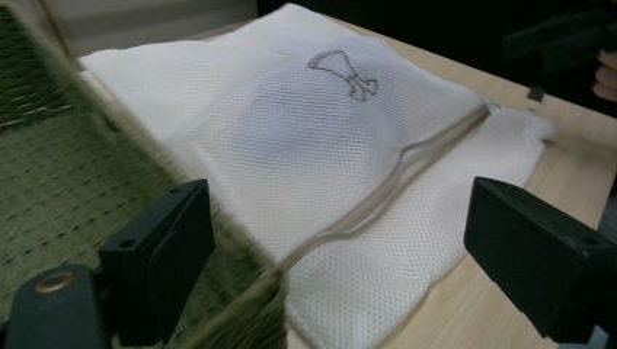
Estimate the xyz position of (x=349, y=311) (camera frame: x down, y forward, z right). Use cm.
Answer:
(9.5, 21.8, 2.9)

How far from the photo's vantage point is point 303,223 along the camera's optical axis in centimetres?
25.9

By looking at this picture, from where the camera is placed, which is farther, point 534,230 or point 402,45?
point 402,45

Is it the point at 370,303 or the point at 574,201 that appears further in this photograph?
the point at 574,201

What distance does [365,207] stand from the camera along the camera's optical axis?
11.24 inches

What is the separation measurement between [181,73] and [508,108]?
1.404ft

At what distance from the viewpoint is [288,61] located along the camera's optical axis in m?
0.35

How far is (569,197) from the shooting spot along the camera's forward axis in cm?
32.9

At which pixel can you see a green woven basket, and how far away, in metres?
[42,167], 0.282 metres

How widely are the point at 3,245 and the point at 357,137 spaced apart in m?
0.30

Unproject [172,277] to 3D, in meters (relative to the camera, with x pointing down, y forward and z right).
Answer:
(0.024, 0.073, -0.032)

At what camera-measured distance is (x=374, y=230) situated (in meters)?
0.27

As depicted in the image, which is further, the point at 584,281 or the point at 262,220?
the point at 262,220

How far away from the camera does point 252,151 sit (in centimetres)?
32.1

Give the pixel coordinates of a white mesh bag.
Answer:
(290, 146)

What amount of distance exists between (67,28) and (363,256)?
1475mm

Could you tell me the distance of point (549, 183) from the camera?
0.34m

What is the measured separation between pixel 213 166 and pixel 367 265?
0.567ft

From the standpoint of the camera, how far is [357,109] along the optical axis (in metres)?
0.33
